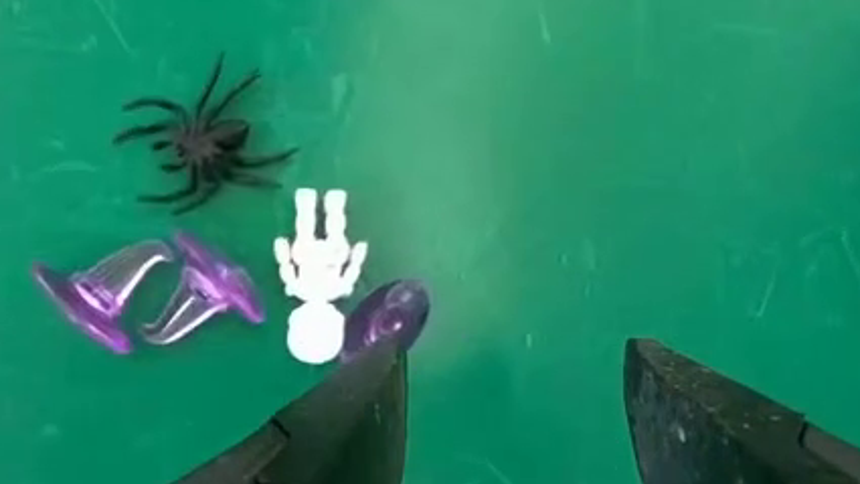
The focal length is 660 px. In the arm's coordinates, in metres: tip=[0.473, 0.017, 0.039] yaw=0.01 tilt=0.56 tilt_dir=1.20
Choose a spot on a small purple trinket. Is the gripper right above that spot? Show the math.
Small purple trinket: pixel (387, 316)
Spot straight below the gripper: (464, 365)
Offset right in the image: about -0.017 m
Offset up in the image: about 0.010 m
Image right, in the arm's axes = (cos(yaw), sin(yaw)) = (cos(0.01), sin(0.01)) = (1.000, 0.010)
Image up, in the arm's axes = (-sin(yaw), cos(yaw)) = (-0.010, 1.000)
Move = offset right * image right + offset up * image up = -0.017 * (1.000, 0.010) + 0.010 * (-0.010, 1.000) = (-0.017, 0.010) m
Target = tip + move = (0.473, 0.017) + (-0.017, 0.010) = (0.456, 0.027) m
Length of the move = sqrt((-0.017)^2 + 0.010^2) = 0.01972 m
Lined up (within 0.02 m)? 0.01972 < 0.02, so yes
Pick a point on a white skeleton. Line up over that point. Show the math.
White skeleton: pixel (320, 264)
Spot straight below the gripper: (464, 365)
Offset right in the image: about -0.032 m
Offset up in the image: about 0.020 m
Image right, in the arm's axes = (cos(yaw), sin(yaw)) = (cos(0.01), sin(0.01)) = (1.000, 0.010)
Image up, in the arm's axes = (-sin(yaw), cos(yaw)) = (-0.010, 1.000)
Move = offset right * image right + offset up * image up = -0.032 * (1.000, 0.010) + 0.020 * (-0.010, 1.000) = (-0.032, 0.020) m
Target = tip + move = (0.473, 0.017) + (-0.032, 0.020) = (0.441, 0.037) m
Length of the move = sqrt((-0.032)^2 + 0.020^2) = 0.038 m
Lined up already (within 0.02 m)? 0.038 >= 0.02, so no
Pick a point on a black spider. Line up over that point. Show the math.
Black spider: pixel (203, 136)
Spot straight below the gripper: (464, 365)
Offset right in the image: about -0.057 m
Offset up in the image: about 0.048 m
Image right, in the arm's axes = (cos(yaw), sin(yaw)) = (cos(0.01), sin(0.01)) = (1.000, 0.010)
Image up, in the arm's axes = (-sin(yaw), cos(yaw)) = (-0.010, 1.000)
Move = offset right * image right + offset up * image up = -0.057 * (1.000, 0.010) + 0.048 * (-0.010, 1.000) = (-0.057, 0.047) m
Target = tip + move = (0.473, 0.017) + (-0.057, 0.047) = (0.416, 0.064) m
Length of the move = sqrt((-0.057)^2 + 0.047^2) = 0.074 m
Lined up already (within 0.02 m)? 0.074 >= 0.02, so no
